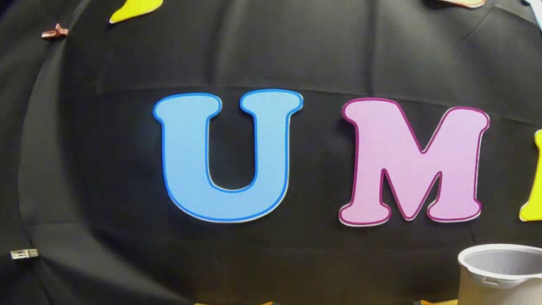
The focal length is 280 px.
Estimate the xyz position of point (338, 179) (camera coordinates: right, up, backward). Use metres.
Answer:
(0.128, -0.059, -0.505)

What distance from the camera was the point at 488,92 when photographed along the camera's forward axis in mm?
452

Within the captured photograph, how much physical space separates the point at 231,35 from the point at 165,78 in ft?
0.561

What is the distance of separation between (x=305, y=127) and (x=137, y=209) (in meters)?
0.426

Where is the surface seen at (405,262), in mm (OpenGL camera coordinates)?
(281, -269, -488)

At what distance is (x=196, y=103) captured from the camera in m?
0.534

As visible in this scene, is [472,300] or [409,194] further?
[409,194]

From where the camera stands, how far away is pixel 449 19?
1.530ft

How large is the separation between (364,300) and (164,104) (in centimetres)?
65.9

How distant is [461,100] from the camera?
1.512ft

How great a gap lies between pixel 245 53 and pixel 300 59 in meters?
0.114

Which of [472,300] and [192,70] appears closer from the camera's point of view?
[472,300]

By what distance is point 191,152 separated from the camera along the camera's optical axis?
0.531 m

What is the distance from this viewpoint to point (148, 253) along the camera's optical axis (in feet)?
1.856

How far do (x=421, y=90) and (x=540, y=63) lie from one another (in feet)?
1.366

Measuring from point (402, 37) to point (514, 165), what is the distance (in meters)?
0.426

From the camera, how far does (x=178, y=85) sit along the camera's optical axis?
0.543 m

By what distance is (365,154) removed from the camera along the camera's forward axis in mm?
492

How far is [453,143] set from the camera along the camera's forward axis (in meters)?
0.463

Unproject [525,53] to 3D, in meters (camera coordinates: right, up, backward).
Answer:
(0.614, 0.330, -0.424)
